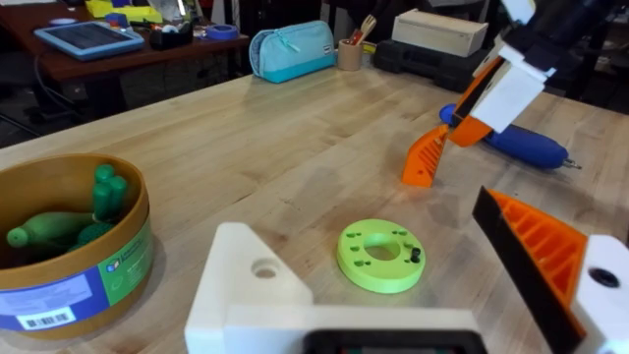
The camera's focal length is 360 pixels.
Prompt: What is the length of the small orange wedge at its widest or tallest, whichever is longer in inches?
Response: 3.2 inches

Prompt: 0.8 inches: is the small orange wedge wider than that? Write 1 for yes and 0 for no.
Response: 1

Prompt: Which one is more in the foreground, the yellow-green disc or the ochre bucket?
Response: The ochre bucket

